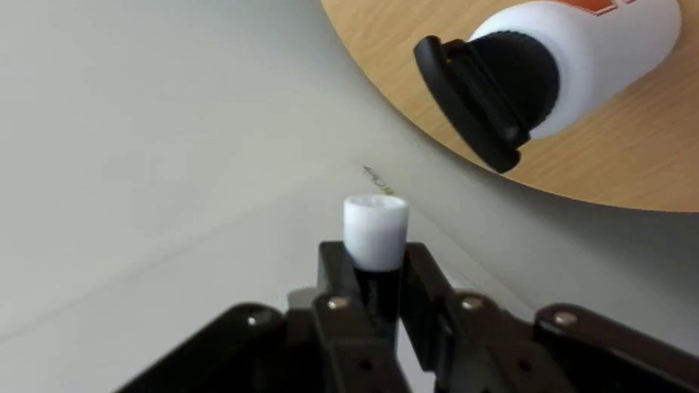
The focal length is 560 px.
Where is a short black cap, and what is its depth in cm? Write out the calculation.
Pixel: (489, 76)
Edge pixels: (448, 118), (544, 47)
Apparent size = sqrt((544 - 448)^2 + (118 - 47)^2) = 119 px
Actual size ≈ 7.4 cm
Distance from the camera = focal length * actual size / apparent size = 560 * 7.4 / 119 = 34.8 cm
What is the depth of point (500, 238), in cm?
60.2
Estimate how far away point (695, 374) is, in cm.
10.1
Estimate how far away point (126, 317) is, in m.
0.408
